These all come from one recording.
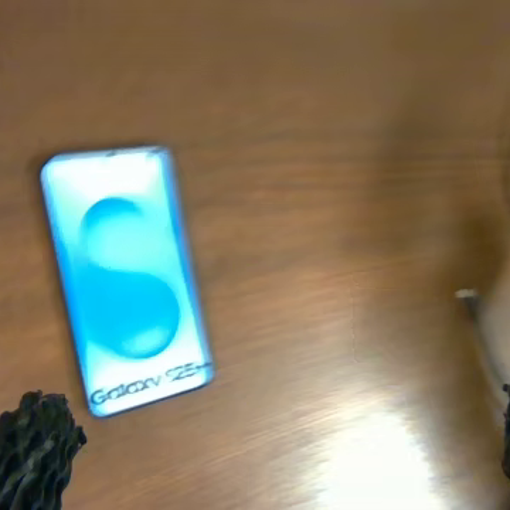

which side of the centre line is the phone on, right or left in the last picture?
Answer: left
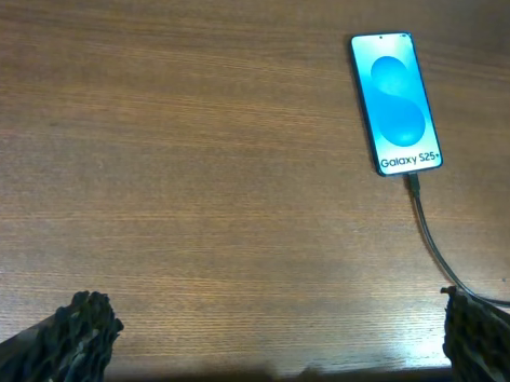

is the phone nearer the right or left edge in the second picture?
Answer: right
